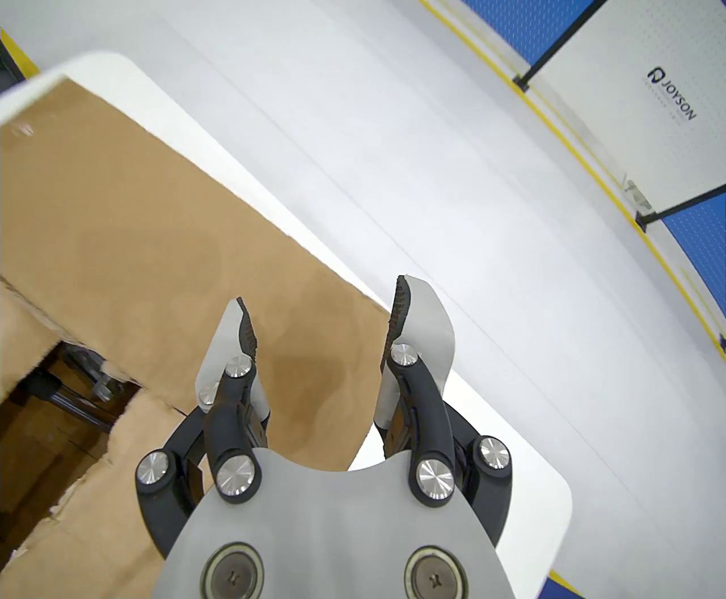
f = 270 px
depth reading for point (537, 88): 1.8 m.
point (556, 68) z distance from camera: 1.7 m.
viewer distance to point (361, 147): 1.3 m.
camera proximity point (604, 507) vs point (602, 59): Point (604, 507).
